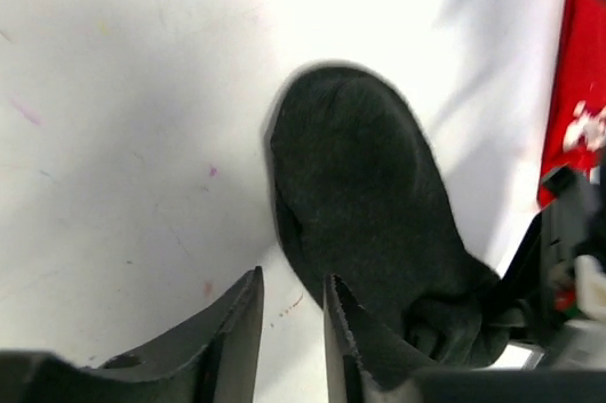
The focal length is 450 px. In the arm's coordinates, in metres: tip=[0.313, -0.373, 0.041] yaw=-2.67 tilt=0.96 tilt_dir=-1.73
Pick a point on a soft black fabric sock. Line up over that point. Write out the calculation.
Soft black fabric sock: at (364, 212)
Spot straight below the gripper: (248, 267)
Gap right in the image: about 0.055 m
Gap up in the image: about 0.018 m
Image right, in the arm's axes = (cos(yaw), sin(yaw)) = (cos(-2.67), sin(-2.67)) = (-0.891, -0.454)
Image up, in the arm's axes = (-sin(yaw), cos(yaw)) = (0.454, -0.891)
Move = gap right * image right + gap up * image up = 0.055 * (-0.891, -0.454) + 0.018 * (0.454, -0.891) = (-0.041, -0.041) m
Target = tip + move = (0.313, -0.373) + (-0.041, -0.041) = (0.272, -0.414) m
Length of the move = sqrt((-0.041)^2 + (-0.041)^2) = 0.058 m
Lined up before the move (within 0.02 m)? 0.058 >= 0.02, so no
